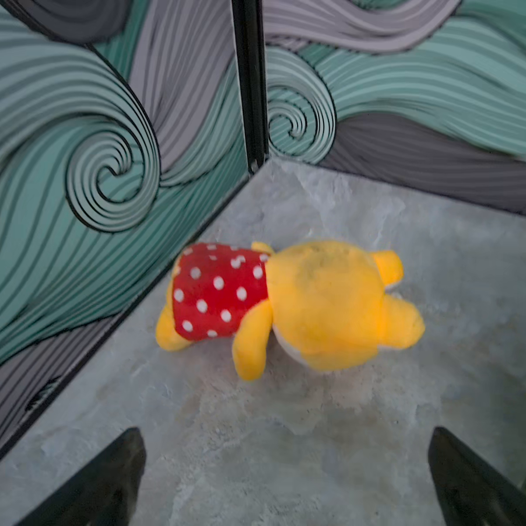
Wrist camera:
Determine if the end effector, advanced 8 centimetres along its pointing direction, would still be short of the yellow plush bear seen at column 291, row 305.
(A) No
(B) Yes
B
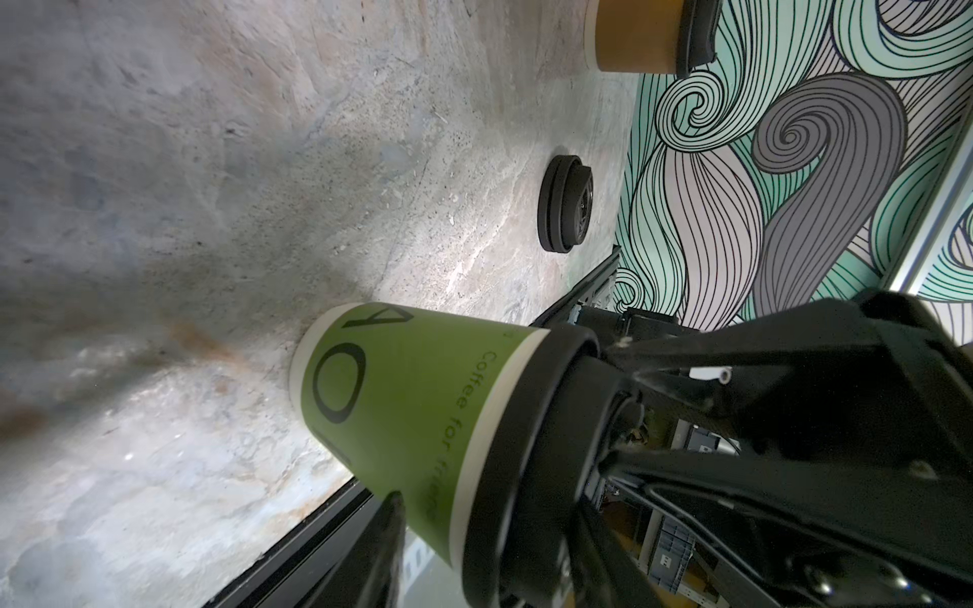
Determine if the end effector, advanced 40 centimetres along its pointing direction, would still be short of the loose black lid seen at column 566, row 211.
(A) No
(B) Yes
A
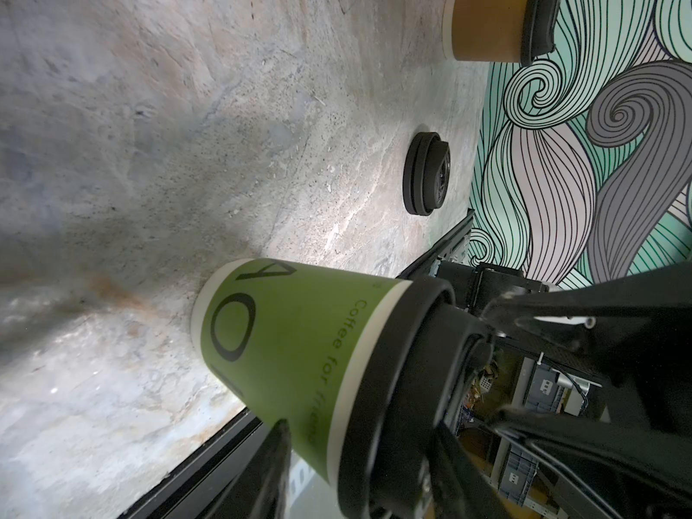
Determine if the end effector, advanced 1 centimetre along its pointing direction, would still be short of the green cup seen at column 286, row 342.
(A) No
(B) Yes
B
